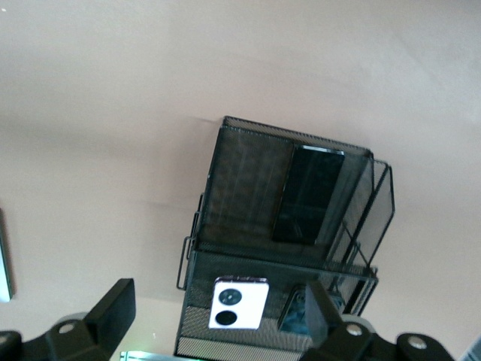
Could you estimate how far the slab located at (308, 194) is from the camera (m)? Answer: roughly 0.466 metres
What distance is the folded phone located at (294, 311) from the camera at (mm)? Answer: roughly 423 millimetres
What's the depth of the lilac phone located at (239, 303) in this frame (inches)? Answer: roughly 15.5 inches
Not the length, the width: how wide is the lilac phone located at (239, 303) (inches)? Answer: roughly 2.8 inches
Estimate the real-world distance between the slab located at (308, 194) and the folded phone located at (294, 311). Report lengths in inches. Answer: roughly 7.0 inches
